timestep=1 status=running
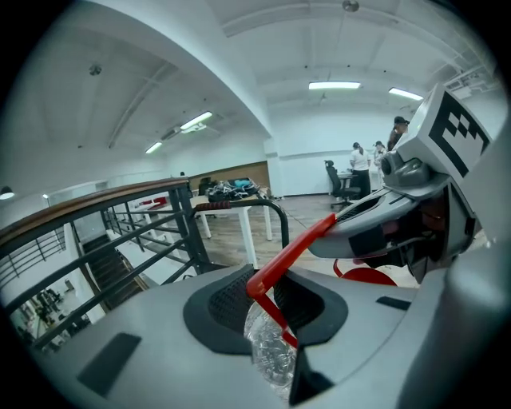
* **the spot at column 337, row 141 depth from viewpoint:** 3.2 m.
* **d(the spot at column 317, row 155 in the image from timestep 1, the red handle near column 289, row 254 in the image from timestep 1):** 4.3 m.
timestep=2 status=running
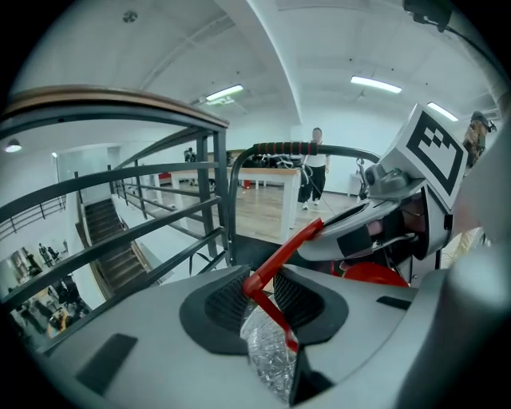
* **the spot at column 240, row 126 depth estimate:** 4.1 m.
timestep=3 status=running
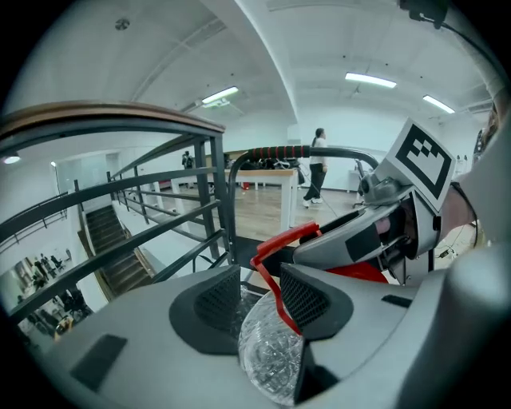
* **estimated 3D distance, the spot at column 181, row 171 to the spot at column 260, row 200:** 2.4 m.
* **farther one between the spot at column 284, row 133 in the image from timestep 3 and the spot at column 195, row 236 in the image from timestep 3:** The spot at column 284, row 133 in the image from timestep 3.
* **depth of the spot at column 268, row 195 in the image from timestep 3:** 3.2 m.
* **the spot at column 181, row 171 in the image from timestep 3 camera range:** 0.4 m.
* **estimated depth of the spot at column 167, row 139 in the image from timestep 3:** 4.5 m.
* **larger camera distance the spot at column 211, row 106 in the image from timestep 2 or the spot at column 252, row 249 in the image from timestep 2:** The spot at column 211, row 106 in the image from timestep 2.
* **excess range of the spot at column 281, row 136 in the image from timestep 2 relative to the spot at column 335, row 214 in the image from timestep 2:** 1.7 m.
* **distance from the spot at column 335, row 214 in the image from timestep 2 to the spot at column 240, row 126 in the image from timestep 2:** 4.4 m.
